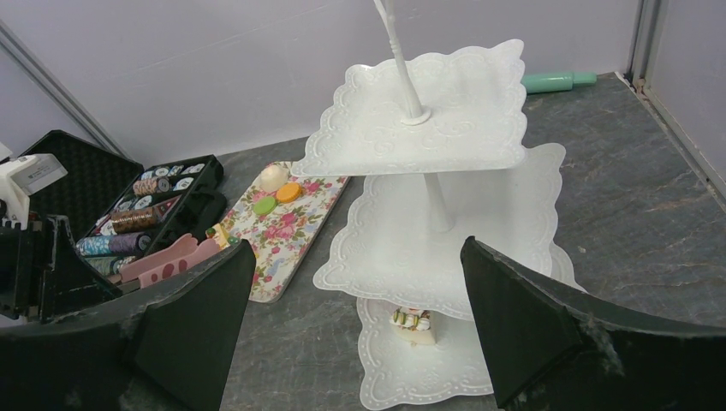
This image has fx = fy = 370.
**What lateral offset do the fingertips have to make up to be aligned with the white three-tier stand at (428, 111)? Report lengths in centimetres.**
Right 5.1 centimetres.

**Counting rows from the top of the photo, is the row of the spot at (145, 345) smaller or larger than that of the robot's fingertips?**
Larger.

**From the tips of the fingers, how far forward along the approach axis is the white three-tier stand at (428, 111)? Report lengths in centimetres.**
14.3 centimetres.

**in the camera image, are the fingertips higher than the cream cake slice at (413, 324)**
Yes.

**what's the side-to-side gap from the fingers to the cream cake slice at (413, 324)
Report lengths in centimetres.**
Right 5.7 centimetres.

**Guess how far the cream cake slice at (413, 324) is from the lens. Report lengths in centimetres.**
39.1 centimetres.

